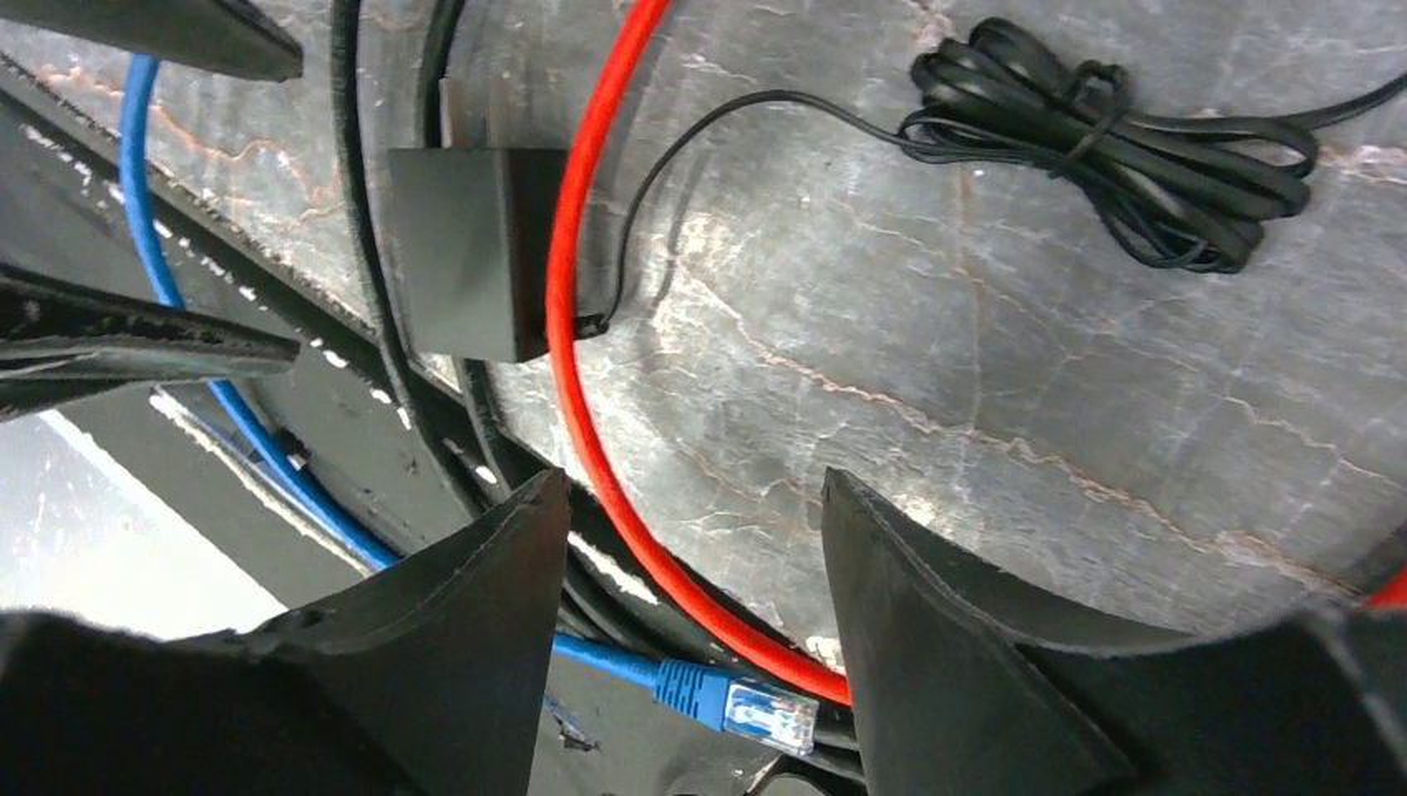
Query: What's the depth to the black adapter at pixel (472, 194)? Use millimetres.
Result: Its depth is about 159 mm.
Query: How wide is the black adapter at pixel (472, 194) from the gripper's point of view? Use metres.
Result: My estimate is 0.036 m.
